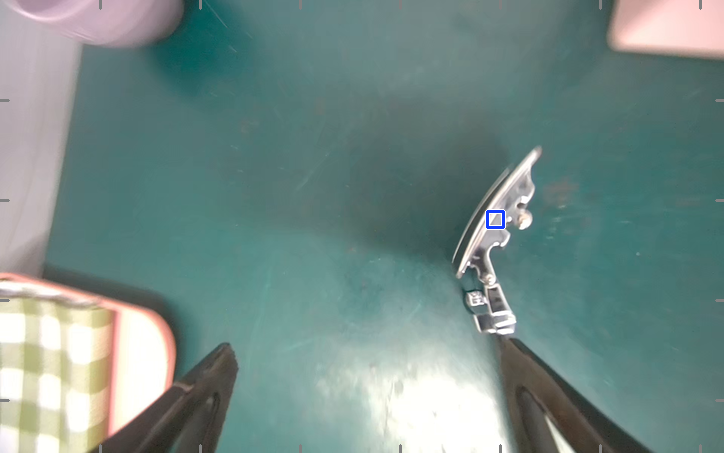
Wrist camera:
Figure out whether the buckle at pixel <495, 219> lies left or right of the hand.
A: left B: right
B
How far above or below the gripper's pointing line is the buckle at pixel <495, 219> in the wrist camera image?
up by 1.9 centimeters
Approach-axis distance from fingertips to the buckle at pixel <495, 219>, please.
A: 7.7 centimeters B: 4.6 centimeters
A
